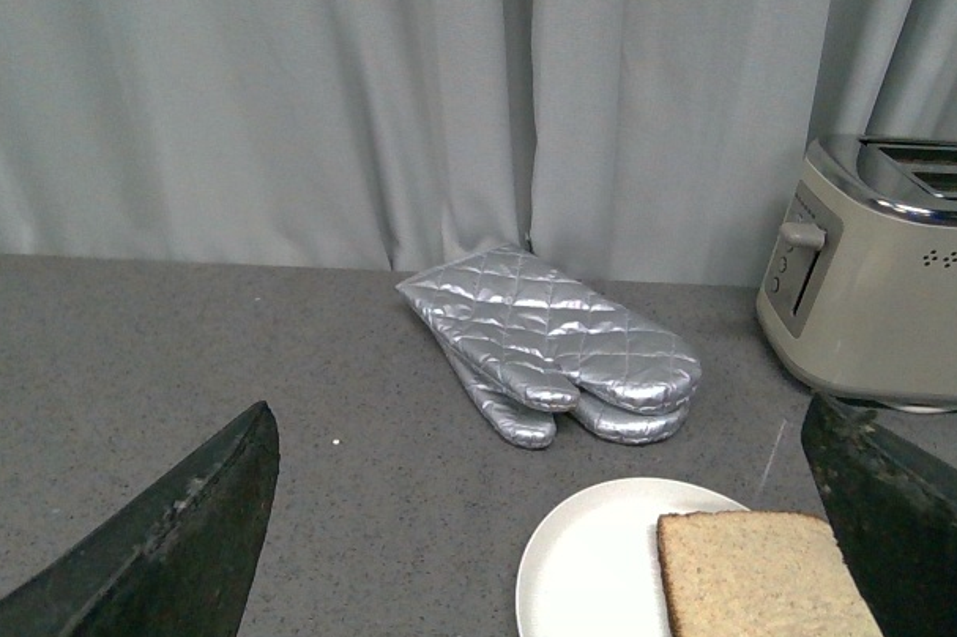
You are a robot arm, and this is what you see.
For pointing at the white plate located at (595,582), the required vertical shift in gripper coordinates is down.
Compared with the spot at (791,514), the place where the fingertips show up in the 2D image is higher.
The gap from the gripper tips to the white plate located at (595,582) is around 13.2 inches.
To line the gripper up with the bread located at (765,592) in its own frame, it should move 6.4 inches to the right and 10.6 inches down.
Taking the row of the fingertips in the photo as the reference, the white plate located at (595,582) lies below it.
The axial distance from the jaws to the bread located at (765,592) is 6.1 inches.
